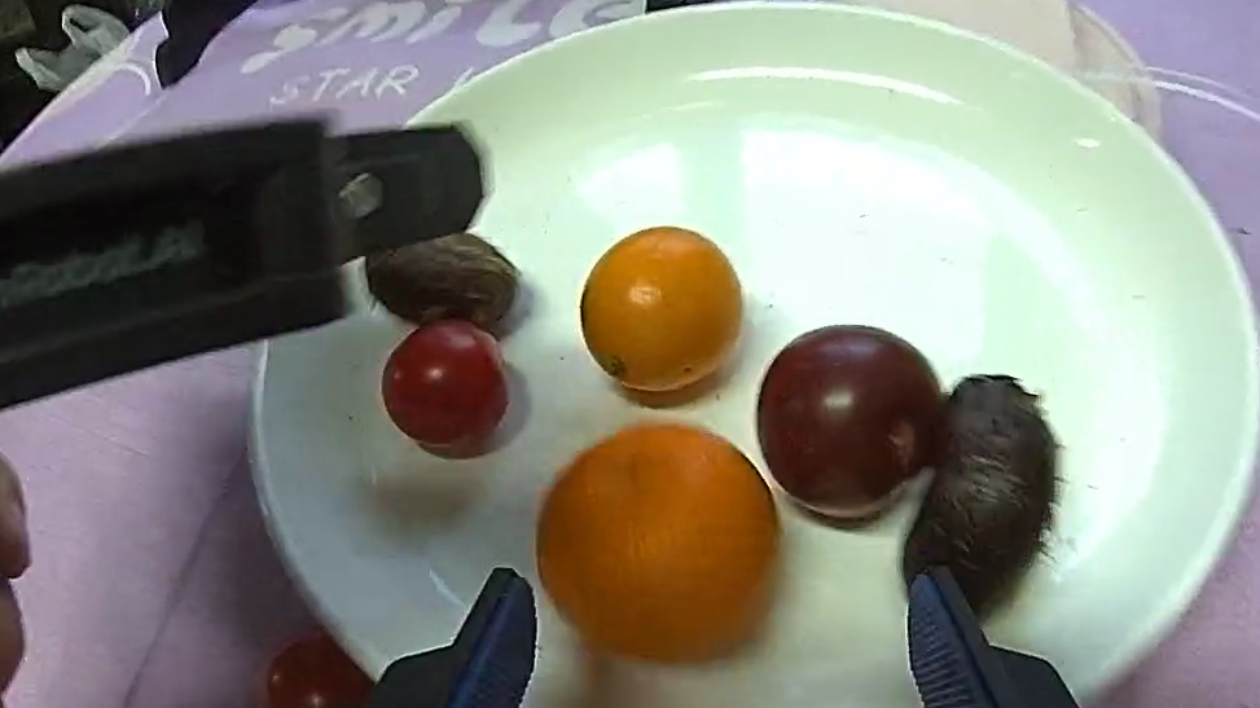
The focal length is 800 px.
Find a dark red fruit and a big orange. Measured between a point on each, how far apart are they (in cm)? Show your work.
Dark red fruit: pixel (847, 421), depth ≈ 14.7 cm
Big orange: pixel (657, 544), depth ≈ 13.2 cm
Difference across the image ≈ 4.0 cm
Depth difference = 14.7 − 13.2 = 1.5 cm
Distance = √(difference across the image² + depth difference²) = √(4.0² + 1.5²) = 4.3 cm
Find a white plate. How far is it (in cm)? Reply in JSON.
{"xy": [851, 123], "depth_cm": 25.2}
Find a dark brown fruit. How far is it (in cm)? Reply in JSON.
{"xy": [443, 278], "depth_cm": 19.8}
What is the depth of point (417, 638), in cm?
14.2
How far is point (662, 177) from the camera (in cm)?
24.9
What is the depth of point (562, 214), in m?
0.242
